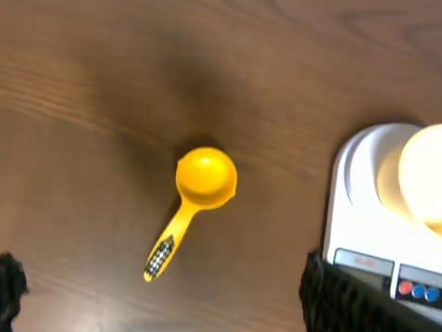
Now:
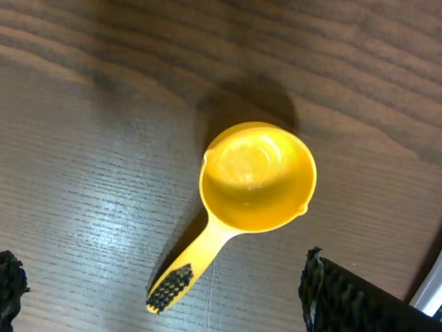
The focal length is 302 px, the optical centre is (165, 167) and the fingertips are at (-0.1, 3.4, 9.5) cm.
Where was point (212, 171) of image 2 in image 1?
[183, 173]
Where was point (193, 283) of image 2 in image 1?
[175, 250]
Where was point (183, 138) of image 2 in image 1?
[165, 166]
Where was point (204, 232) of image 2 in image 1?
[179, 210]
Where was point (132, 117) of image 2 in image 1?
[136, 153]
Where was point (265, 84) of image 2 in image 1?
[207, 138]
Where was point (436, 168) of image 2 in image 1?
[308, 183]
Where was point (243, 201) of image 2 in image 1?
[201, 191]
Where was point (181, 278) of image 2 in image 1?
[167, 247]
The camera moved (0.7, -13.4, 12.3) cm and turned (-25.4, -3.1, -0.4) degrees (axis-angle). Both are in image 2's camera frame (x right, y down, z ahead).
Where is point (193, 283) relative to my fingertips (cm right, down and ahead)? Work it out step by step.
In image 1: (175, 250)
Lens distortion: small
With the camera's turn undone = (175, 250) rotated by (25.4, 3.1, 0.4) degrees = (191, 114)
Parallax in y = 114 - 283 = -169 px
Pixels from centre = 114 - 167 = -53 px
Depth = (focal length * move down - pixels from centre * move ahead) / parallax = (302 * (-13.4) - (-53) * 12.3) / (-169) = (-4046.8 - (-651.9)) / (-169) = -3394.9 / (-169) = 20.1 cm
Right of the camera = (x - centre x) * depth / focal length = (193 - 165) * 20.1 / 302 = 1.9 cm
Down from the camera = (y - centre y) * depth / focal length = (283 - 167) * 20.1 / 302 = 7.7 cm
From the fingertips = (right, down, depth) - fingertips = (1.9, 7.7, 20.1) - (-0.1, 3.4, 9.5) = (2.0, 4.3, 10.6) cm
Would the fingertips close on that exact spot? no
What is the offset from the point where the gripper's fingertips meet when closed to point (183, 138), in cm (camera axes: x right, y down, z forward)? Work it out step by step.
In image 1: (165, 166)
Lens distortion: small
With the camera's turn undone = (165, 166) rotated by (25.4, 3.1, 0.4) degrees = (183, 22)
Parallax in y = 22 - 138 = -116 px
Pixels from centre = 22 - 167 = -145 px
Depth = (focal length * move down - pixels from centre * move ahead) / parallax = (302 * (-13.4) - (-145) * 12.3) / (-116) = (-4046.8 - (-1783.5)) / (-116) = -2263.3 / (-116) = 19.5 cm
Right of the camera = (x - centre x) * depth / focal length = (183 - 165) * 19.5 / 302 = 1.2 cm
Down from the camera = (y - centre y) * depth / focal length = (138 - 167) * 19.5 / 302 = -1.9 cm
From the fingertips = (right, down, depth) - fingertips = (1.2, -1.9, 19.5) - (-0.1, 3.4, 9.5) = (1.3, -5.3, 10.0) cm
Would the fingertips close on that exact spot? no
